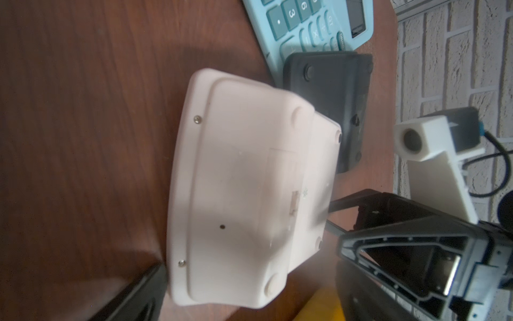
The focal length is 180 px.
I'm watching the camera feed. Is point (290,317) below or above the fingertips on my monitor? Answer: Below.
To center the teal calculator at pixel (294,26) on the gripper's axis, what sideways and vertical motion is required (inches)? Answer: Right 1.3 inches, then up 4.5 inches.
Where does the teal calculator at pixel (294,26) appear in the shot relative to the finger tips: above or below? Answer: Above.
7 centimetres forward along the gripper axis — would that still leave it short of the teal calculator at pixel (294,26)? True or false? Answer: True.
